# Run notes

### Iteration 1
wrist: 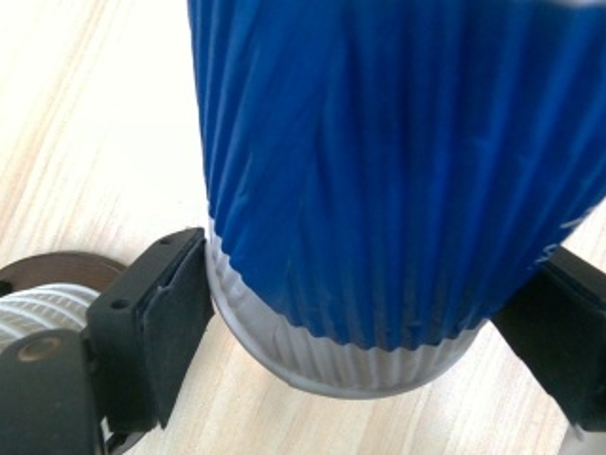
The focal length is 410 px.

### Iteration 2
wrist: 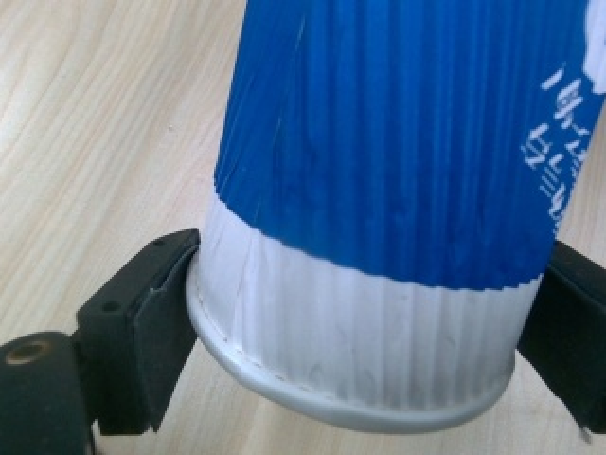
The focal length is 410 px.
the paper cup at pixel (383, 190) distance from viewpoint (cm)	6
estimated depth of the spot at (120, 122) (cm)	22
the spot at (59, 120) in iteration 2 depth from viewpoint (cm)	22
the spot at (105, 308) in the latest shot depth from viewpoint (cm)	7
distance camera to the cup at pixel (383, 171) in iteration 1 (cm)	5
